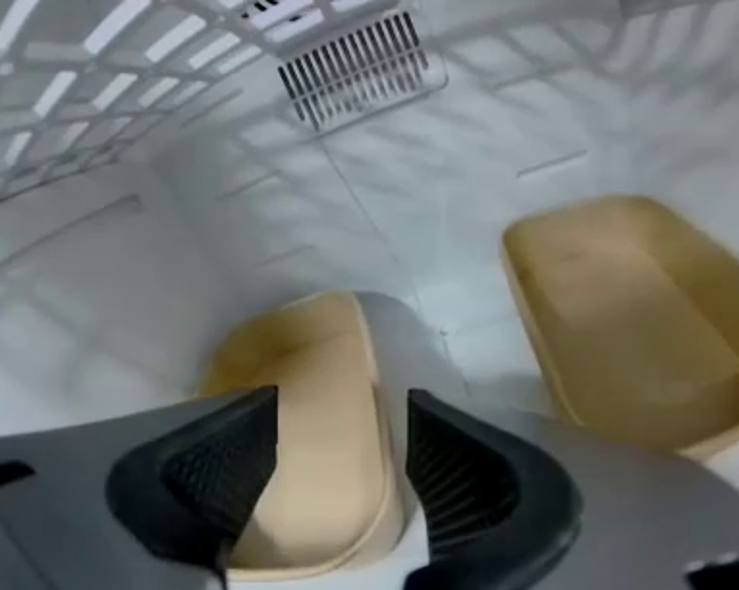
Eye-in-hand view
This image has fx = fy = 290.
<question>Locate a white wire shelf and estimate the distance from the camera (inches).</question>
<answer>This photo doesn't show any white wire shelf.</answer>
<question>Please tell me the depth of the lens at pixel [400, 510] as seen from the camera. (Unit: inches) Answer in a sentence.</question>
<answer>No lens in view, so I can't say.</answer>
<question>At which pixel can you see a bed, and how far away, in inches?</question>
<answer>I can't see the bed here.</answer>
